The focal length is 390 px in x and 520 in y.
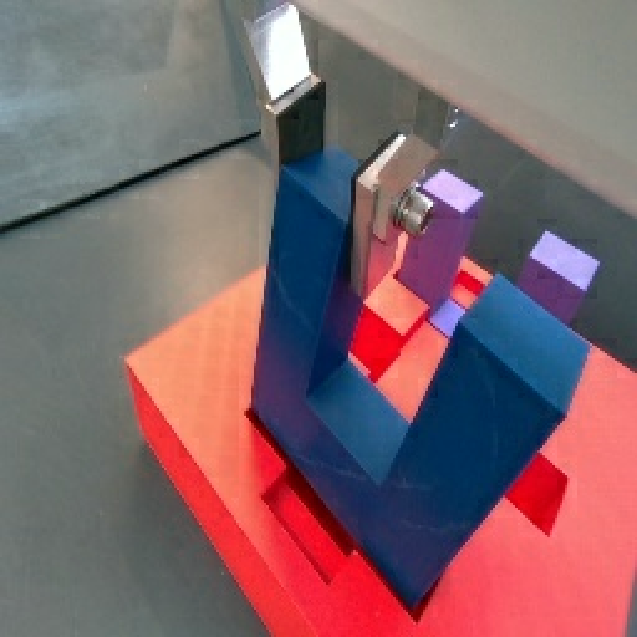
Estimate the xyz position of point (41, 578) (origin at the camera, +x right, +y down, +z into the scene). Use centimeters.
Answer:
(-13.4, 9.7, 19.1)

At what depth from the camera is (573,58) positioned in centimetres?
5.9

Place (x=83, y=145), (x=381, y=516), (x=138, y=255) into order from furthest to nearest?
(x=83, y=145)
(x=138, y=255)
(x=381, y=516)

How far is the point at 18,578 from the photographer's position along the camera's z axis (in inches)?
7.48

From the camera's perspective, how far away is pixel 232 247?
14.35 inches

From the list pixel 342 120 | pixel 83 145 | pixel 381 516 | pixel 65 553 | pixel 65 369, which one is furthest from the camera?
pixel 342 120

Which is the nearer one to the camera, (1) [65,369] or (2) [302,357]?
(2) [302,357]

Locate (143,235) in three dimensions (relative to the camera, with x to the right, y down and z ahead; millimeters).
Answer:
(-156, -58, 359)

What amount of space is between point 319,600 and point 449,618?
0.052m

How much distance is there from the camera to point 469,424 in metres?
0.112

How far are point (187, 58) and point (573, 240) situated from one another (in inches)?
16.89

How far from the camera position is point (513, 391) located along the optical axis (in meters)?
0.100

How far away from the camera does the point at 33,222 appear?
349 millimetres

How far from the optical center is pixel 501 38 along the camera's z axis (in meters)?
0.065

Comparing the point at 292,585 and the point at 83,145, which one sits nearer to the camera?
the point at 292,585

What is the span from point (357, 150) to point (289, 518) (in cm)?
33.4

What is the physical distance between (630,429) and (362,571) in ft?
0.576

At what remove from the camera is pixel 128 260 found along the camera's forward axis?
336 millimetres

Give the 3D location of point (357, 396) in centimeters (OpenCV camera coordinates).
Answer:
(1.9, 2.5, 16.6)

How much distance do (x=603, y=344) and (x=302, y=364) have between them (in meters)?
0.294

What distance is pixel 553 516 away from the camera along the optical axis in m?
0.187

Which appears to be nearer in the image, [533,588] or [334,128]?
[533,588]

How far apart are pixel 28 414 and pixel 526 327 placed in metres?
0.276
